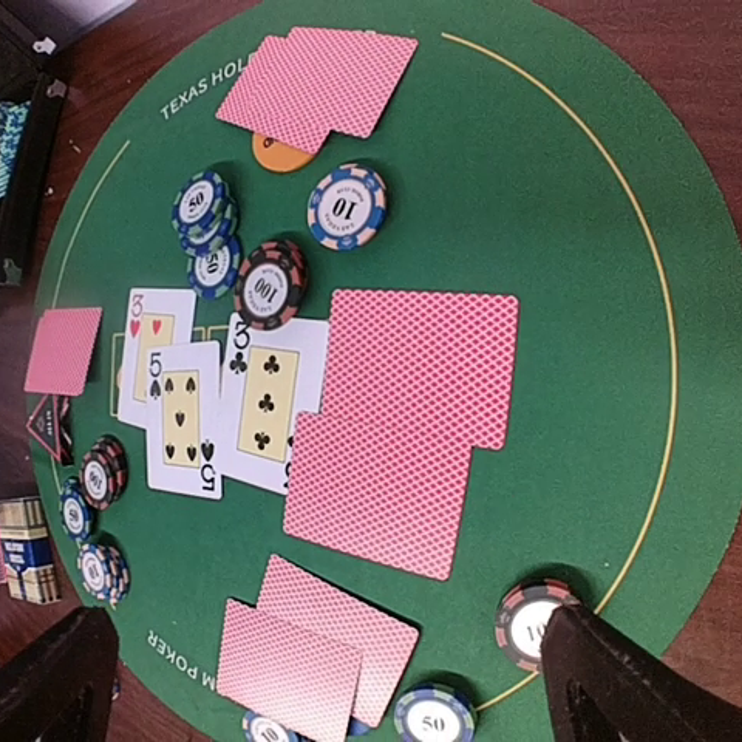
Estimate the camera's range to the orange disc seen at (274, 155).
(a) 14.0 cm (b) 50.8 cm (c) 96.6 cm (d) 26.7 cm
(d) 26.7 cm
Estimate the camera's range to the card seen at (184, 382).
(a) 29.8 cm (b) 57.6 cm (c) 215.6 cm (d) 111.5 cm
(a) 29.8 cm
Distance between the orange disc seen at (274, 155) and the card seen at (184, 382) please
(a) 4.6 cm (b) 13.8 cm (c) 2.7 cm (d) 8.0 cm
(b) 13.8 cm
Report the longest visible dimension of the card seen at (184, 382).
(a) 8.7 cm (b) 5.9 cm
(a) 8.7 cm
